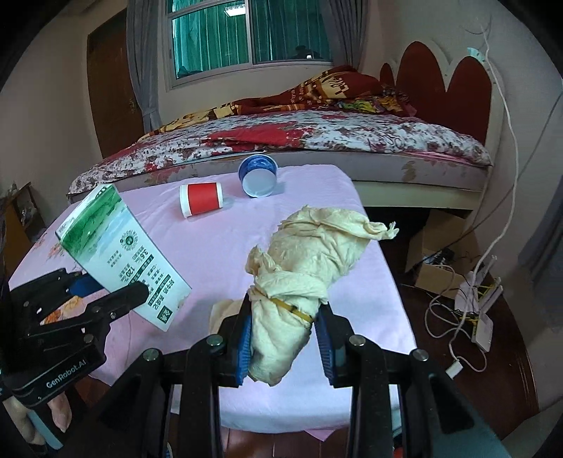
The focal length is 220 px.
What distance is the red paper cup from the camera at? 37.7cm
Where in the image do you see a cardboard box, and how far from the camera (in cm)? (436, 278), 65.3cm
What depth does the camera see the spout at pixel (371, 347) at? I'd need a view that shows the spout, and this one doesn't.
Give the pixel coordinates of the blue cup. (258, 175)
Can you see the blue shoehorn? nope
